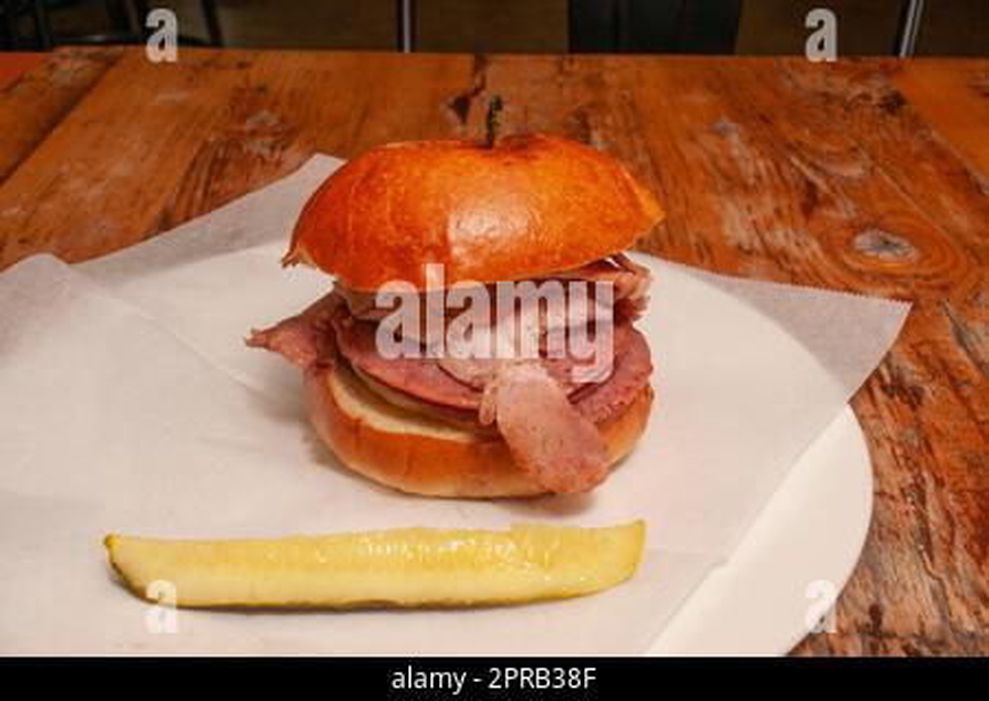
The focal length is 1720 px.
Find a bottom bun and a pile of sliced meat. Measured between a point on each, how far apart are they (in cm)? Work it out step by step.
Bottom bun: at (434, 442), depth ≈ 49.7 cm
Pile of sliced meat: at (495, 383), depth ≈ 49.4 cm
Offset in the image plane ≈ 2.5 cm
Depth offset = 49.7 - 49.4 = 0.3 cm
Distance = √(offset in the image plane² + depth offset²) = √(2.5² + 0.3²) = 2.5 cm
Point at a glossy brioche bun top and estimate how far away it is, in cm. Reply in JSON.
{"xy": [469, 214], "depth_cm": 49.0}
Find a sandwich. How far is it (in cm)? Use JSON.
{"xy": [475, 315], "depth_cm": 50.3}
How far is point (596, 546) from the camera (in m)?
0.46
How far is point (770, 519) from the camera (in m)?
0.48
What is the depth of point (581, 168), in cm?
51.3
